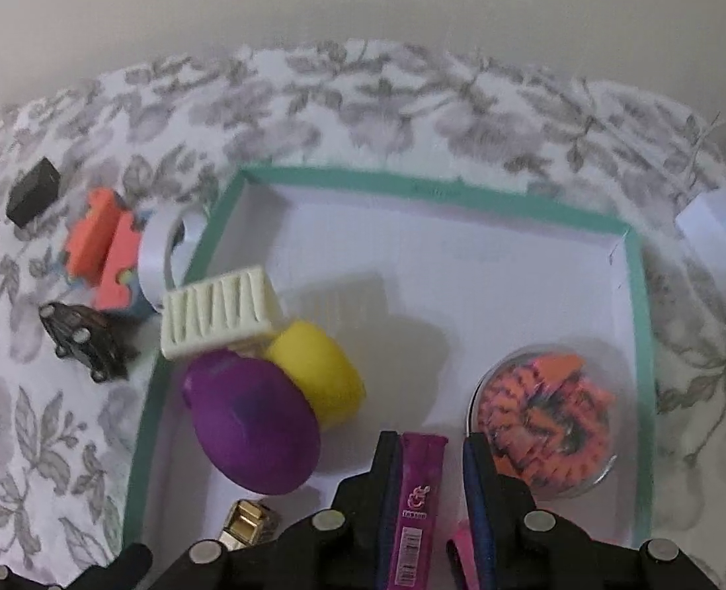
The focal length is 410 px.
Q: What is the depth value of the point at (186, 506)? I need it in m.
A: about 0.168 metres
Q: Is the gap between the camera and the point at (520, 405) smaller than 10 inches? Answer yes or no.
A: yes
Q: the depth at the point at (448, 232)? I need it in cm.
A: about 22.6 centimetres
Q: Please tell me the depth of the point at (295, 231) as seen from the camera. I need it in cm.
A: about 23.4 centimetres
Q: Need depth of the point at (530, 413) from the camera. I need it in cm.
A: about 15.0 centimetres
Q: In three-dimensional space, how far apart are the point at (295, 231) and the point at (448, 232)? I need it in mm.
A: about 88 millimetres
